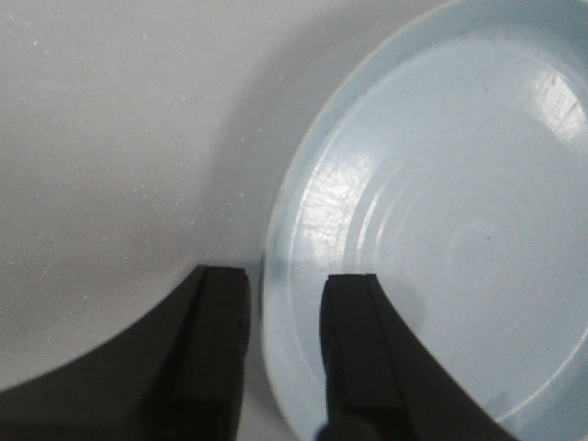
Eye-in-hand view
pixel (267, 164) z distance from camera (millimeters):
145
distance between pixel (193, 265) and pixel (152, 250) (millimeters):
14
pixel (171, 167) depth estimate (millimeters):
136
measured depth of pixel (139, 355) (millimeters):
75
pixel (152, 250) camera distance (millimeters):
138
pixel (114, 215) depth from viewpoint (millimeters):
133
pixel (133, 268) camera distance (millimeters):
138
